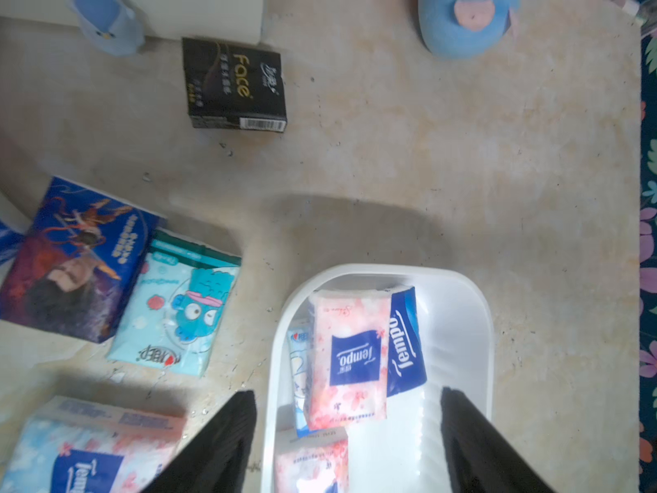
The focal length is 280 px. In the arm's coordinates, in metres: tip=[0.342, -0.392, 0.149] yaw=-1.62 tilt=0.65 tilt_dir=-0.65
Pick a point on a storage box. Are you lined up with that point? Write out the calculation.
Storage box: at (481, 307)
Where the gripper would land if lowered vertically: (308, 348)
Offset right in the picture: about 0.129 m
Offset up in the picture: about 0.013 m
Picture right, in the arm's axes = (cos(yaw), sin(yaw)) = (cos(-1.62), sin(-1.62)) = (-0.049, -0.999)
Picture up, in the arm's axes = (-sin(yaw), cos(yaw)) = (0.999, -0.049)
Move = offset right * picture right + offset up * picture up = 0.129 * (-0.049, -0.999) + 0.013 * (0.999, -0.049) = (0.007, -0.130) m
Target = tip + move = (0.342, -0.392) + (0.007, -0.130) = (0.349, -0.522) m
Length of the move = sqrt(0.007^2 + (-0.130)^2) = 0.130 m
Lined up (within 0.02 m)? 0.130 >= 0.02, so no
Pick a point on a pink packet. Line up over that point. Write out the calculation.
Pink packet: at (347, 354)
Where the gripper would land if lowered vertically: (308, 348)
Offset right in the picture: about 0.023 m
Offset up in the picture: about -0.006 m
Picture right, in the arm's axes = (cos(yaw), sin(yaw)) = (cos(-1.62), sin(-1.62)) = (-0.049, -0.999)
Picture up, in the arm's axes = (-sin(yaw), cos(yaw)) = (0.999, -0.049)
Move = offset right * picture right + offset up * picture up = 0.023 * (-0.049, -0.999) + (-0.006) * (0.999, -0.049) = (-0.007, -0.023) m
Target = tip + move = (0.342, -0.392) + (-0.007, -0.023) = (0.335, -0.415) m
Length of the move = sqrt((-0.007)^2 + (-0.023)^2) = 0.024 m
Already lined up (within 0.02 m)? 0.024 >= 0.02, so no
